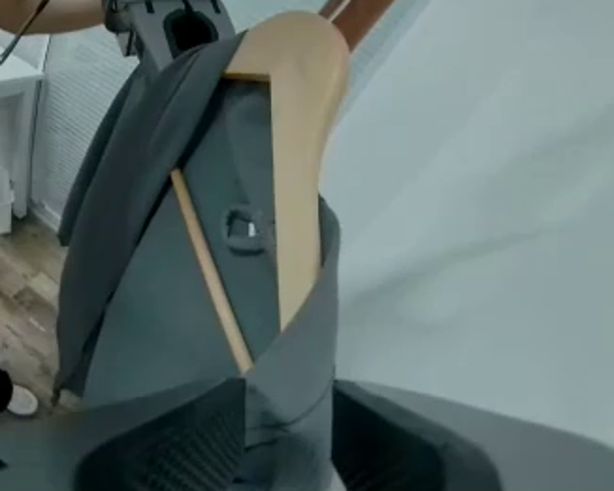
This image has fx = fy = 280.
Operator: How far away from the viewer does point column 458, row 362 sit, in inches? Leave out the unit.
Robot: 12.7
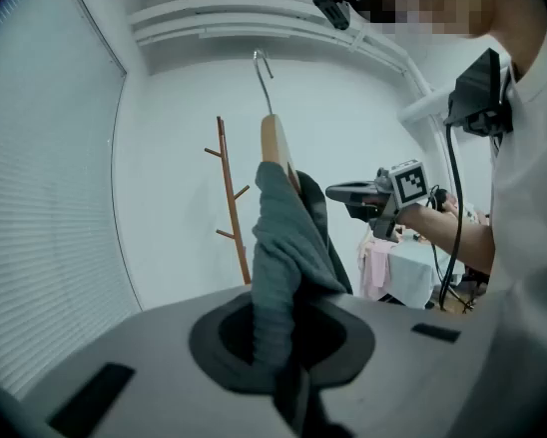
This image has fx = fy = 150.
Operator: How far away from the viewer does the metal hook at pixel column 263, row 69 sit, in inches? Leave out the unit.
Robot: 39.7
